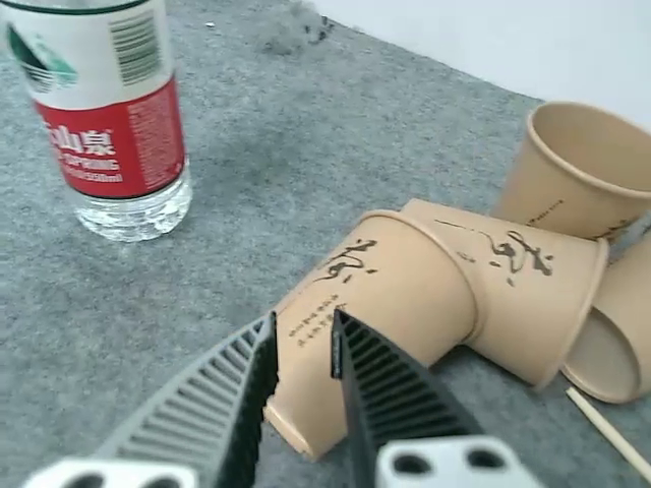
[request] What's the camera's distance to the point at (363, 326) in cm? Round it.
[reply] 12
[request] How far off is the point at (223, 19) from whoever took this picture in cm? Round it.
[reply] 40
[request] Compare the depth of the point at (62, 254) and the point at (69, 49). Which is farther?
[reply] point at (62, 254)
